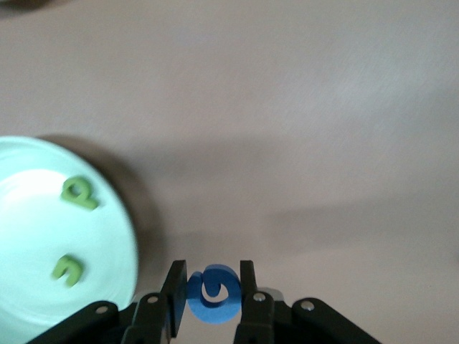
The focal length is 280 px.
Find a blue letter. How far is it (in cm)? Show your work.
Pixel: (213, 294)
Opposite edges: (214, 264), (214, 323)
Apparent size = 323 - 264 = 59 px
Real size: about 3.1 cm
Distance = focal length * real size / apparent size = 280 * 3.1 / 59 = 14.7 cm
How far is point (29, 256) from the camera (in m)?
0.259
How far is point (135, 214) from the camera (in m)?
0.249
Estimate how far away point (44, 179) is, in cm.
24.4
